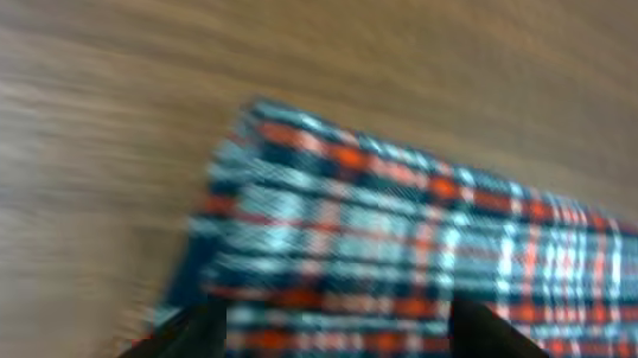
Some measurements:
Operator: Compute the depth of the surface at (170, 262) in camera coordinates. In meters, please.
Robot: 0.107 meters or so.
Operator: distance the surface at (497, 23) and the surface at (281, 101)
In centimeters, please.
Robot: Looks like 12.4 centimeters.
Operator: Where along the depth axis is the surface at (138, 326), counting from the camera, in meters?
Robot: Around 0.102 meters.
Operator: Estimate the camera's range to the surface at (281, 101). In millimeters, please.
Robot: 128 millimeters or so.
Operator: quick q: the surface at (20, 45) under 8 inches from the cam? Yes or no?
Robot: yes
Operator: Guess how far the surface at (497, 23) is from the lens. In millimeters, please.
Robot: Maybe 182 millimeters.
